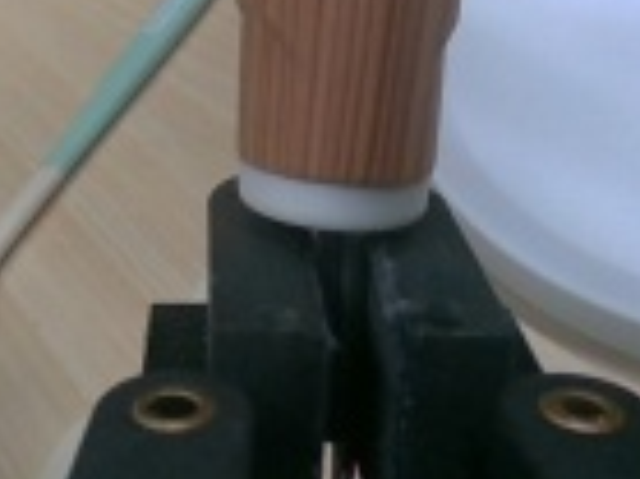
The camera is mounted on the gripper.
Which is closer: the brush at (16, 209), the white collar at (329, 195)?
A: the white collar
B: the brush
A: the white collar

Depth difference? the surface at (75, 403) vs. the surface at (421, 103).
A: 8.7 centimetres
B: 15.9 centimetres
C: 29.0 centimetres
B: 15.9 centimetres

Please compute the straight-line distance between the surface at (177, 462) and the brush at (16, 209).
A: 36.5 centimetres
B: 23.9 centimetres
B: 23.9 centimetres

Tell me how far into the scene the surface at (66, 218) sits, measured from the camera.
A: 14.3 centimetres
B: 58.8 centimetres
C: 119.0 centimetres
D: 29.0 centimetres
D: 29.0 centimetres

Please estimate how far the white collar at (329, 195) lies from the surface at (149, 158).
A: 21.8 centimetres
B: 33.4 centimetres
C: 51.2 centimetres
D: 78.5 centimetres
A: 21.8 centimetres

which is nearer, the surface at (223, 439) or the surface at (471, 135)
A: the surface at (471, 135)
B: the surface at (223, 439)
B: the surface at (223, 439)

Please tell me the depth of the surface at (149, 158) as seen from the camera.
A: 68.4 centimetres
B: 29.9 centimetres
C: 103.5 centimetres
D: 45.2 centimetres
B: 29.9 centimetres

